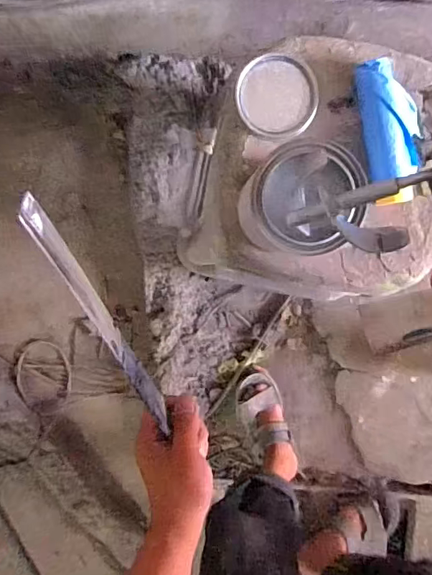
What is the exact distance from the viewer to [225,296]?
1.130 m

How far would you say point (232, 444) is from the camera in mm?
1183

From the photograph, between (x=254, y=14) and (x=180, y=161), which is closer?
(x=254, y=14)

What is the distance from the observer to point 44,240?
287mm

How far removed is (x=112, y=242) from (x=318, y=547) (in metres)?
0.875

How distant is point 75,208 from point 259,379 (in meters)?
0.639

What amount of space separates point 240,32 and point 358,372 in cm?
79.5

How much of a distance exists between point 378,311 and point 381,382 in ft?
2.913

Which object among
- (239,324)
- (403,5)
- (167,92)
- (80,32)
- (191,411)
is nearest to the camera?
(191,411)

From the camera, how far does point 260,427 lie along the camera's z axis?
3.592 feet

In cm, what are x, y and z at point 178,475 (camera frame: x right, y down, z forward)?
(-3.2, 16.4, 41.3)

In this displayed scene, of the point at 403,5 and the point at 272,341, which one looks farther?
the point at 272,341

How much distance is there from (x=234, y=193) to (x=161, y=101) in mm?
562

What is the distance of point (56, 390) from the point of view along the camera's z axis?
3.890ft

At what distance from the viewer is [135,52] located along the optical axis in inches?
40.32

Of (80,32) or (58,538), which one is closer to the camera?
(80,32)

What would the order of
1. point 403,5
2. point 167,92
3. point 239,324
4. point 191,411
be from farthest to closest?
point 239,324
point 167,92
point 403,5
point 191,411

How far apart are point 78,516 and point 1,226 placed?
2.474ft

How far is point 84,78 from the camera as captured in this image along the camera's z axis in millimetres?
1129

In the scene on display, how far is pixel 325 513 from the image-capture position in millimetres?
1123

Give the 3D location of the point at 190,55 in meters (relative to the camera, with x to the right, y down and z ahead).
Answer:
(-0.058, -0.519, 1.032)

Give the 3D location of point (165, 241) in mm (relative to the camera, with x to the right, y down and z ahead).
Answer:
(-116, -106, 1077)

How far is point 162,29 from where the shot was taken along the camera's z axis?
0.939 meters
